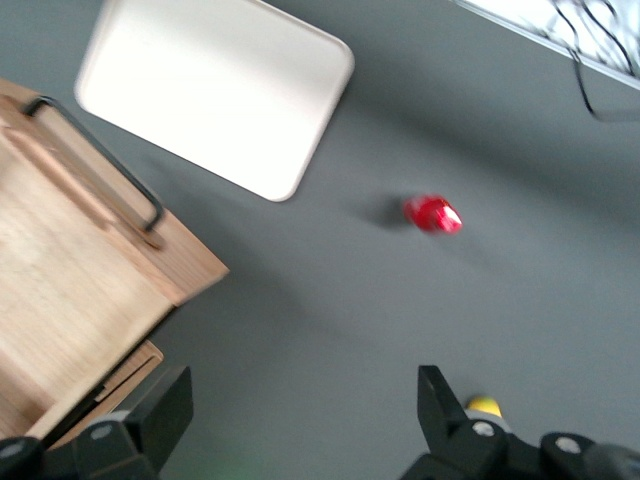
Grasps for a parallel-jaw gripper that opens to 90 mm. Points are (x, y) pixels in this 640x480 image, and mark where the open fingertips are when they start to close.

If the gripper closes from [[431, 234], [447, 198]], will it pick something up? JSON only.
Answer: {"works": true}

